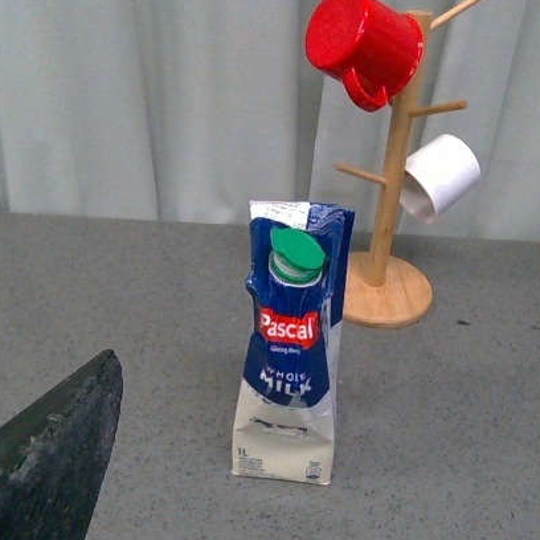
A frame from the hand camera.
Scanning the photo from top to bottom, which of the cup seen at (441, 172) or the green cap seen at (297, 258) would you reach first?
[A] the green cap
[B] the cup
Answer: B
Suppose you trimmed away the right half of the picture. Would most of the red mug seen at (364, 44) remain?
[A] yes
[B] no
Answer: B
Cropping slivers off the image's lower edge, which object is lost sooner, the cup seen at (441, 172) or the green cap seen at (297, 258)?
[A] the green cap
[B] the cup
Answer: A
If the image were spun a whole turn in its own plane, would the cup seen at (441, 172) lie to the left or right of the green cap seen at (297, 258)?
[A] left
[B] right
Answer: B
